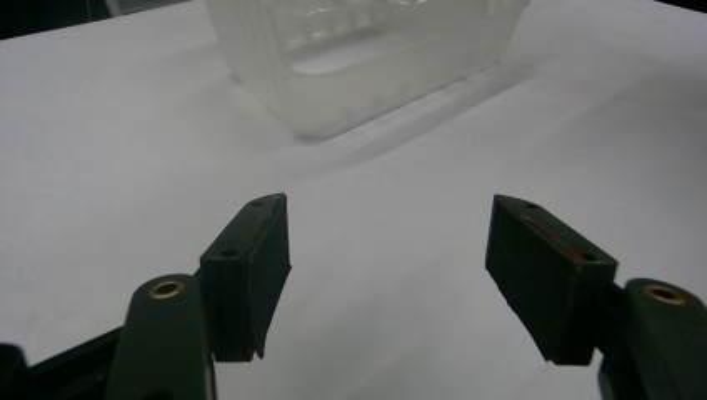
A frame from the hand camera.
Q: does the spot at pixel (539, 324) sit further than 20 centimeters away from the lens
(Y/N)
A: N
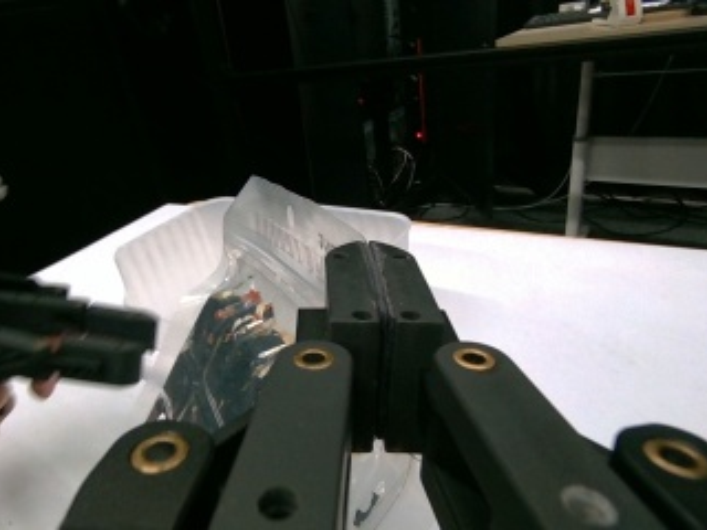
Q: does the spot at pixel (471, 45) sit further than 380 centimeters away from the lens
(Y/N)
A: N
